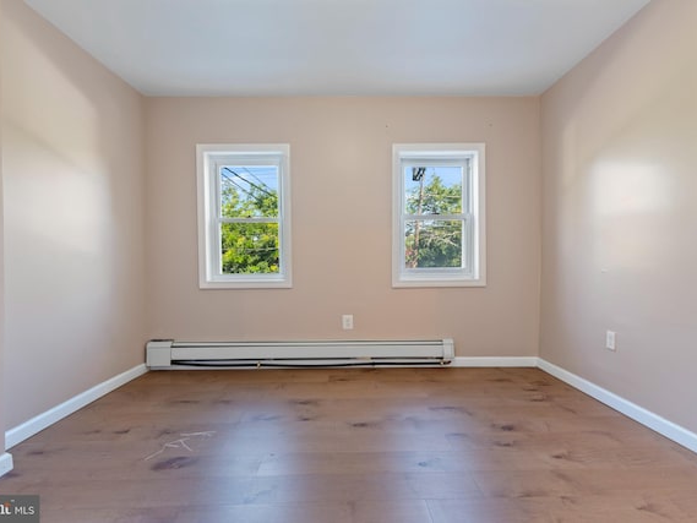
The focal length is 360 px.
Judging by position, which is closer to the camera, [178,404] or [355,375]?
[178,404]

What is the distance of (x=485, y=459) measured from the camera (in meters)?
1.77

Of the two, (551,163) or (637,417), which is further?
(551,163)

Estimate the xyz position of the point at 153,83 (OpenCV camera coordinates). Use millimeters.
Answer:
(-1612, -1469, 2954)

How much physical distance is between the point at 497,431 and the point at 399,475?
0.75 metres

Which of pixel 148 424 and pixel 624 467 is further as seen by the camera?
pixel 148 424

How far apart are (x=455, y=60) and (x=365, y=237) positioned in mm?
1531

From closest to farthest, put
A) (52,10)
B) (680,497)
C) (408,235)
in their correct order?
1. (680,497)
2. (52,10)
3. (408,235)

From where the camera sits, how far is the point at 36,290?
2.08m

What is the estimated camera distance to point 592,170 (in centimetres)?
259

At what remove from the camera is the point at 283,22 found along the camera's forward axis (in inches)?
86.4

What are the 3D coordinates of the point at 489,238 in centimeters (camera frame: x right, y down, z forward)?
(129, -21, 329)

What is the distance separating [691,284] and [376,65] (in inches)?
93.1

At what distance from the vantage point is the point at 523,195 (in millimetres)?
3270

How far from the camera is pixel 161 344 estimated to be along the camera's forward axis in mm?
3163

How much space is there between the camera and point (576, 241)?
2.78 meters

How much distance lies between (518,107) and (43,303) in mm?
3910

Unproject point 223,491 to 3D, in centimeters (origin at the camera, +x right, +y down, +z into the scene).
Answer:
(-54, 99, 153)

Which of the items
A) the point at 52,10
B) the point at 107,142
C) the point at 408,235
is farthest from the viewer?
the point at 408,235

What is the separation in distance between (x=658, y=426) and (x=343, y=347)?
2145mm

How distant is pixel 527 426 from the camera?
6.93ft

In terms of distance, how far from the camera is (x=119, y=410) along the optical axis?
2.36 meters

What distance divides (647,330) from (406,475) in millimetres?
1695
